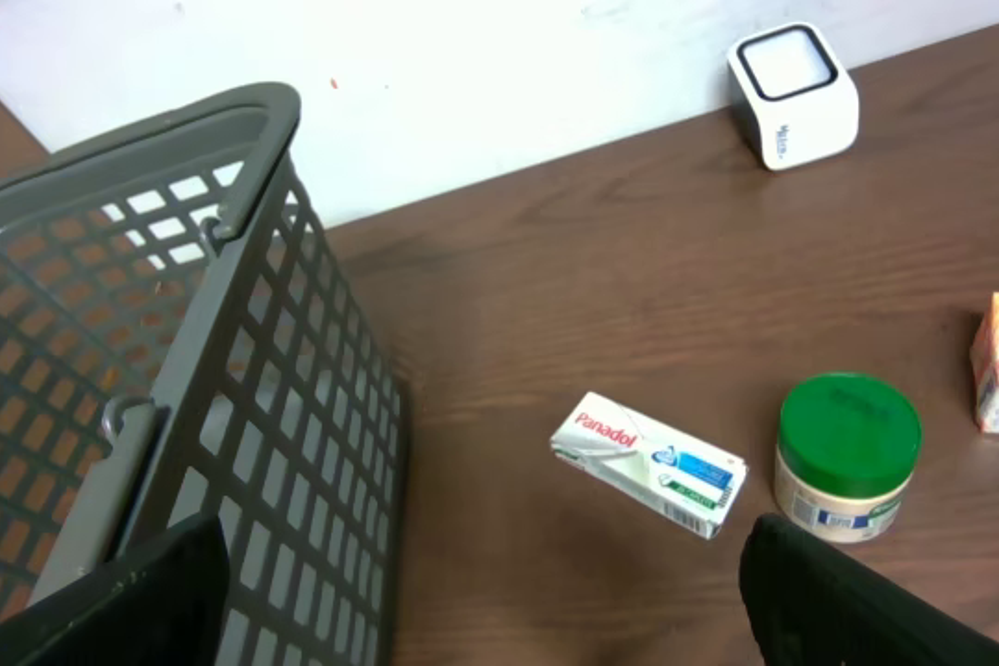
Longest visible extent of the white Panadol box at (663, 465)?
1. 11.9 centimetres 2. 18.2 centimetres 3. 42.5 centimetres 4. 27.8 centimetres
1.
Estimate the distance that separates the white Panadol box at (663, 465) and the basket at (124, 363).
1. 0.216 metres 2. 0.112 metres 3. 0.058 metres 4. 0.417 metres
4.
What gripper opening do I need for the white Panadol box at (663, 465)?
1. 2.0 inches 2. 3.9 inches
1.
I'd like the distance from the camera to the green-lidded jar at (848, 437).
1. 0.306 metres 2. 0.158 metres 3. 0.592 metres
1.
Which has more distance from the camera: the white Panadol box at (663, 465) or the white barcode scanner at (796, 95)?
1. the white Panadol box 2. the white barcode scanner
2.
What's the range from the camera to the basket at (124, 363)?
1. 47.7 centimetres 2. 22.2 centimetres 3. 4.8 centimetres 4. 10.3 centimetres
1.
